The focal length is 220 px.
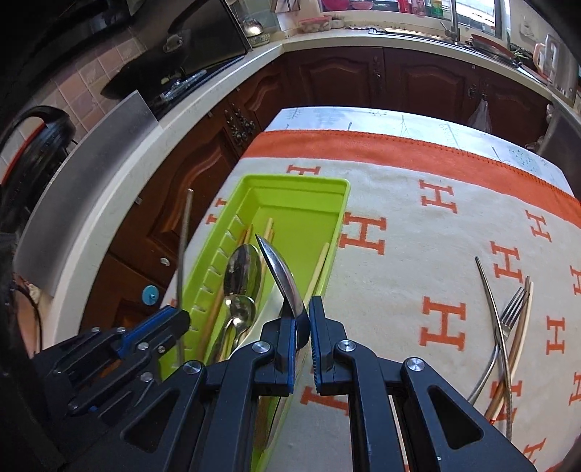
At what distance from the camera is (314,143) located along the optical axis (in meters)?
0.310

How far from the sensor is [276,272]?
0.109 m

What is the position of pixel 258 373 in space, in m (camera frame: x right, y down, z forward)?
(-0.015, 0.044, 0.070)

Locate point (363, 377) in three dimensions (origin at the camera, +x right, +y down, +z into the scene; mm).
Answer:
(21, 42, 63)

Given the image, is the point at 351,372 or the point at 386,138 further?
the point at 386,138

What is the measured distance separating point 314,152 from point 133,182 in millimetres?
271

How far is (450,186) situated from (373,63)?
24.92 inches

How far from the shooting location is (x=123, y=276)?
0.267 meters

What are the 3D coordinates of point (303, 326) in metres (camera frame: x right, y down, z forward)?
(0.001, 0.039, 0.107)

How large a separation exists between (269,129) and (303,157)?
13.0cm

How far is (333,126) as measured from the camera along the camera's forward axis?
0.335 metres

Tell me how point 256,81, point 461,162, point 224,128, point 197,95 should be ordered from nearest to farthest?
point 461,162
point 197,95
point 224,128
point 256,81

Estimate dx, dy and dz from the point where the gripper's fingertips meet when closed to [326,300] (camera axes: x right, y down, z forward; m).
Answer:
(0.022, 0.009, 0.067)

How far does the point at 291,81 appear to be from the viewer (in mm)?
677

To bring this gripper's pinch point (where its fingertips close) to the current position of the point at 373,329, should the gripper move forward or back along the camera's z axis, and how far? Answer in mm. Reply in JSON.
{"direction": "forward", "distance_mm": 45}

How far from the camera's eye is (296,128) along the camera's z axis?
0.351 m

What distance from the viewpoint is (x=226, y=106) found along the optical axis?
417 mm

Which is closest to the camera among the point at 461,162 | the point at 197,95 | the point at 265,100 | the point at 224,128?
the point at 461,162

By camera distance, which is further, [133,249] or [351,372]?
[133,249]

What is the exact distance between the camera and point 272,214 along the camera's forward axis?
0.254 m

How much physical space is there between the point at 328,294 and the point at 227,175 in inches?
16.39

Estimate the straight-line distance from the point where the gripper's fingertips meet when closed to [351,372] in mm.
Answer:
62

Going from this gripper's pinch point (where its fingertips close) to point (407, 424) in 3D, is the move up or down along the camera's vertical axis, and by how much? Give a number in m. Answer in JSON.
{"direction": "down", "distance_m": 0.021}

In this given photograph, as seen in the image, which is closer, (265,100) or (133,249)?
(133,249)

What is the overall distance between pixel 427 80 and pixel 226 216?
2.681 ft

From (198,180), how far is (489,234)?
1.620 feet

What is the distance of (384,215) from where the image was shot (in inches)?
8.88
